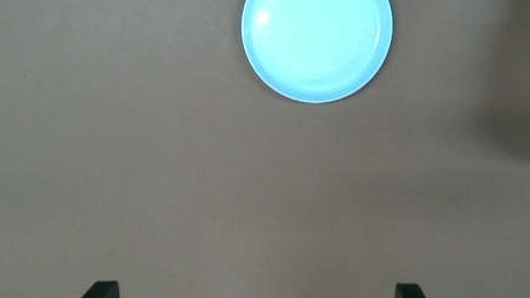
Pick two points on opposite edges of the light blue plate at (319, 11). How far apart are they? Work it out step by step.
Physical size ~ 18.5 cm
Edge pixels: (242, 26), (392, 26)
Size in pixels = 392 - 242 = 150 px
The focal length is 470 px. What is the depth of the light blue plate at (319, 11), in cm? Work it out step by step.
Distance from the camera = focal length * physical size / size in pixels = 470 * 18.5 / 150 = 58.0 cm
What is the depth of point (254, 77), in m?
0.605
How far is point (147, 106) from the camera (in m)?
0.617
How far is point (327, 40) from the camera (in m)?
0.587
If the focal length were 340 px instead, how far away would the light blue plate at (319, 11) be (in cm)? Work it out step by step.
Distance from the camera = focal length * physical size / size in pixels = 340 * 18.5 / 150 = 41.9 cm
